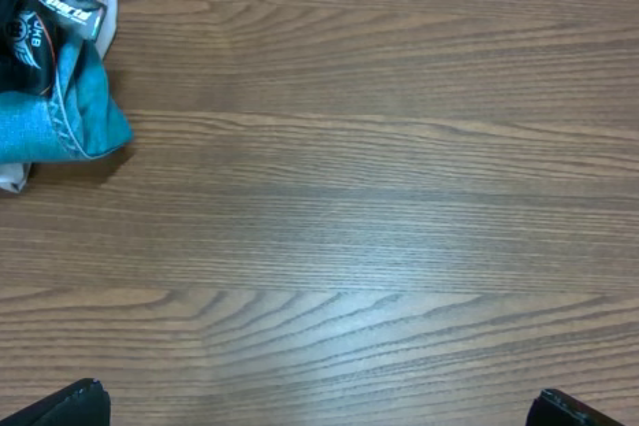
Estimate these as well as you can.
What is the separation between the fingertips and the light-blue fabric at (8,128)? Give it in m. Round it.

0.32 m.

